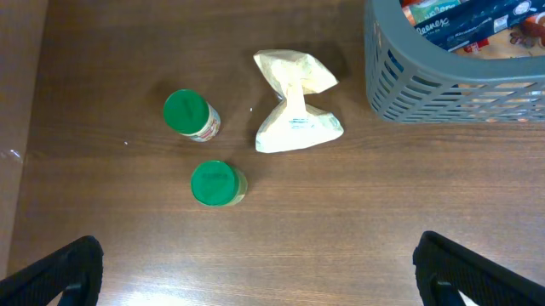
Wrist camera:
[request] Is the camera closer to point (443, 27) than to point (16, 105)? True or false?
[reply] True.
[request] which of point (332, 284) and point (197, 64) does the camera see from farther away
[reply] Point (197, 64).
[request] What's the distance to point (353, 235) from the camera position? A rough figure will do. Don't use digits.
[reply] Four hundred thirty-one millimetres.
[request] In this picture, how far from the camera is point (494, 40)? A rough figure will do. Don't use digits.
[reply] Three hundred fifty-six millimetres.
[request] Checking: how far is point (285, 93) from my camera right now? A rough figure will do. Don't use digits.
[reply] Four hundred twenty-seven millimetres.
